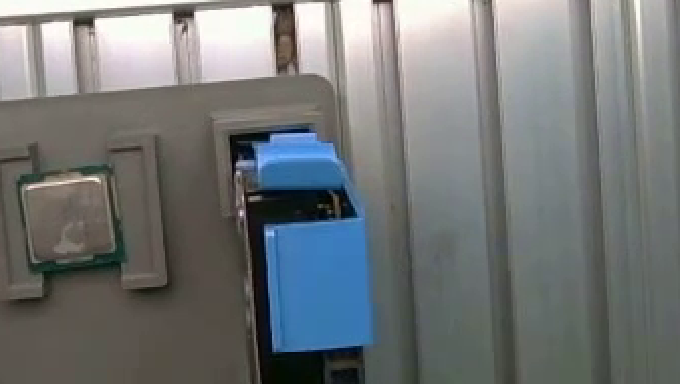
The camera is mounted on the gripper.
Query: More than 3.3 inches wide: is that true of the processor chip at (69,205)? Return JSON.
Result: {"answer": false}
